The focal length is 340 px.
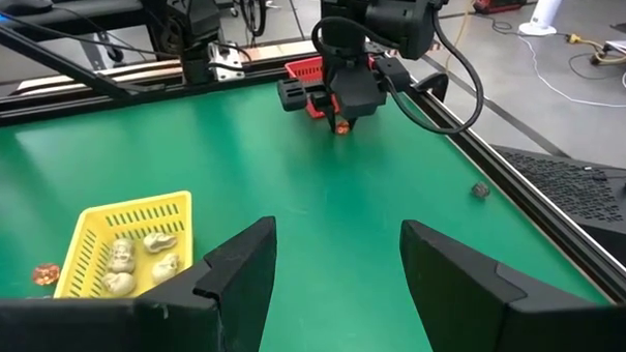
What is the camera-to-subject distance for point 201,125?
576mm

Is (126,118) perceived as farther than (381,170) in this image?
Yes

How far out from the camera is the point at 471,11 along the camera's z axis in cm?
368.4

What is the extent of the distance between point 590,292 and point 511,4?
4.192 m

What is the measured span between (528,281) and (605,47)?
151.08 inches

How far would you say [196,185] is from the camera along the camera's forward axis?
466mm

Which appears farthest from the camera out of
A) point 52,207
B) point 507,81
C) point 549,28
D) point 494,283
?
point 549,28

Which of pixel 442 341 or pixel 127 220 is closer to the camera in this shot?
pixel 442 341

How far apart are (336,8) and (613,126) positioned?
8.204ft

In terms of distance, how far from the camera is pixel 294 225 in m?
0.414

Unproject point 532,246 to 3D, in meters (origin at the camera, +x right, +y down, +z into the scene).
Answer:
(0.258, 0.083, 0.393)

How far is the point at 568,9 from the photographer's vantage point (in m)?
3.679

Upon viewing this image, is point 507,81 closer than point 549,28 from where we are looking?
Yes

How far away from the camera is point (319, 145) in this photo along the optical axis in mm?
532

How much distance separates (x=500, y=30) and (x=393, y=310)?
12.676ft

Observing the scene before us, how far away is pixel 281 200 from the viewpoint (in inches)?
17.51

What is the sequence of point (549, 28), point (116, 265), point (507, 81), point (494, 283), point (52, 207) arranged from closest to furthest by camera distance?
point (494, 283), point (116, 265), point (52, 207), point (507, 81), point (549, 28)

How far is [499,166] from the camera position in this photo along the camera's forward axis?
0.467 meters

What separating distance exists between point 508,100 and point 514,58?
0.810 metres

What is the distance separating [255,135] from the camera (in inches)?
21.83

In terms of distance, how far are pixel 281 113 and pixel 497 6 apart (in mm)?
3912

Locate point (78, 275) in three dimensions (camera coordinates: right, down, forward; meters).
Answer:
(-0.217, 0.092, 0.305)

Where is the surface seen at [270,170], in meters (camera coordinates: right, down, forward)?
(-0.062, -0.008, 0.488)
